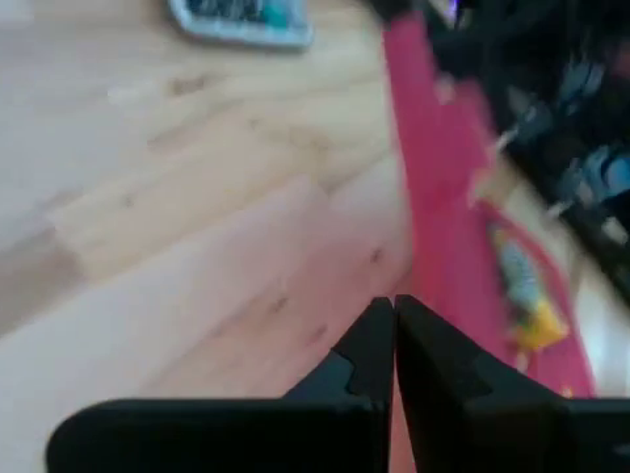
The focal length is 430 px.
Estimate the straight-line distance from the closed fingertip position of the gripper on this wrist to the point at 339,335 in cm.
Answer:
13.2

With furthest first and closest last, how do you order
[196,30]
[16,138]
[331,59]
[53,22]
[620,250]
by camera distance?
[620,250], [331,59], [196,30], [53,22], [16,138]

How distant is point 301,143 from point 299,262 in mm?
92

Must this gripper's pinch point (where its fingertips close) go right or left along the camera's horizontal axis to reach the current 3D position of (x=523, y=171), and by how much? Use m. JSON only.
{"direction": "right", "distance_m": 0.238}

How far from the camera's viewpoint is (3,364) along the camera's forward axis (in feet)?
0.501

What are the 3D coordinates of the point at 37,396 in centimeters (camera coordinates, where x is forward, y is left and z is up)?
(15.4, 9.5, -5.5)

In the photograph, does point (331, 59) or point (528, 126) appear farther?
point (528, 126)

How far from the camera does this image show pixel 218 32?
27.8 cm

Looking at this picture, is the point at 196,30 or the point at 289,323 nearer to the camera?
the point at 289,323

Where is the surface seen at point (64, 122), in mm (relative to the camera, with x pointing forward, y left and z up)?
(205, 114, 52)

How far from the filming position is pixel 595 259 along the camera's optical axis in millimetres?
510

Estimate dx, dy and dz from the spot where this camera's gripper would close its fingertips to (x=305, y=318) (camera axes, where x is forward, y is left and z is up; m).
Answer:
(0.121, 0.025, -0.024)

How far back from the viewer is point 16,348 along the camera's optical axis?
15.7 cm

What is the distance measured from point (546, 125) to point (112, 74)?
0.466 metres

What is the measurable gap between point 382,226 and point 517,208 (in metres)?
0.237

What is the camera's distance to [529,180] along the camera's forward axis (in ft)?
1.658

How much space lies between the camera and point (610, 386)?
1.275ft

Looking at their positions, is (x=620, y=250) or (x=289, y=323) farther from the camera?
(x=620, y=250)

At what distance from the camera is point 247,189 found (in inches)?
9.76

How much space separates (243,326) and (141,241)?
61 millimetres

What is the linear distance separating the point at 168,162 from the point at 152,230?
0.041m

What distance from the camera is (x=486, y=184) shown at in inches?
17.21

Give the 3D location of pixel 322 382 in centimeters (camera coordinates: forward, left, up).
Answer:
(6.3, -0.1, -2.2)

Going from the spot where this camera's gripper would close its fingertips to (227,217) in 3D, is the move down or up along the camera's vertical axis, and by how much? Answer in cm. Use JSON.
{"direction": "up", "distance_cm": 3.0}

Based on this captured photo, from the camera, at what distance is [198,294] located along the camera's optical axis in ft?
0.665

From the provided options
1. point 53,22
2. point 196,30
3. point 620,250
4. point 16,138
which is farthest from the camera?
point 620,250

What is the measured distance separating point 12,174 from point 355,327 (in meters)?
0.169
